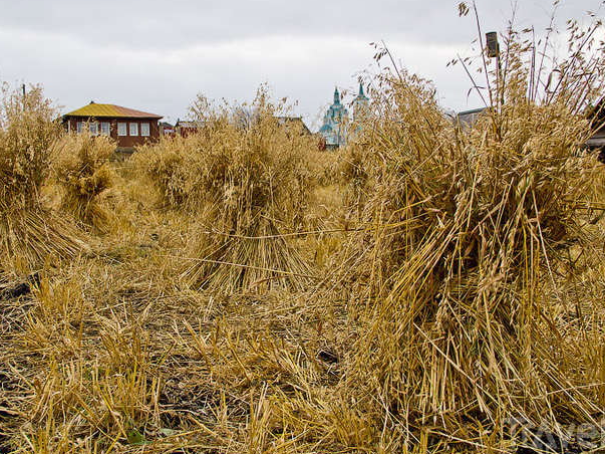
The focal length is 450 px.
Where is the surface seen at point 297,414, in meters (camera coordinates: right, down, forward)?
(-0.02, 0.81, 1.99)

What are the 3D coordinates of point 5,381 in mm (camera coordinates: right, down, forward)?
(-1508, 781, 2251)

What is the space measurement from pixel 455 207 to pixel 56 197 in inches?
231

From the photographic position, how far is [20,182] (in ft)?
14.1

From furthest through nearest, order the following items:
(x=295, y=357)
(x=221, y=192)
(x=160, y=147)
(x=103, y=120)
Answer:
(x=103, y=120) > (x=160, y=147) > (x=221, y=192) > (x=295, y=357)

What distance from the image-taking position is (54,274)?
397 centimetres

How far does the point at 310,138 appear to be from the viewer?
4762mm

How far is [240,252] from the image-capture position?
3846 mm

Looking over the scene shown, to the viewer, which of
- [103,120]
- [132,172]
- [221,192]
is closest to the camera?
[221,192]

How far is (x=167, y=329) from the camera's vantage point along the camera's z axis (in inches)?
115

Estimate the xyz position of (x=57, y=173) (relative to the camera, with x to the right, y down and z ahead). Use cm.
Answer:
(-324, -71, 582)

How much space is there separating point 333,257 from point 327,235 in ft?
8.68

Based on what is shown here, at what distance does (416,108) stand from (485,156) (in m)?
0.34

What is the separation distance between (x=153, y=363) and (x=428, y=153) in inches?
69.6

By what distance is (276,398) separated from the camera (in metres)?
2.05

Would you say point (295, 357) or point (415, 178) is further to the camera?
point (295, 357)

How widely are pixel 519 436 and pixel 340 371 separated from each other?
724 millimetres

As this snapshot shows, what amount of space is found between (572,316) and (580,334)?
0.80 meters

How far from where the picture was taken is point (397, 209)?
71.7 inches

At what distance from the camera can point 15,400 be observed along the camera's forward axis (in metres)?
2.07

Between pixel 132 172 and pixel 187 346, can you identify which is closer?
pixel 187 346

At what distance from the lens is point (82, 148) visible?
6.20m

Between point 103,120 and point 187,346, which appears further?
point 103,120
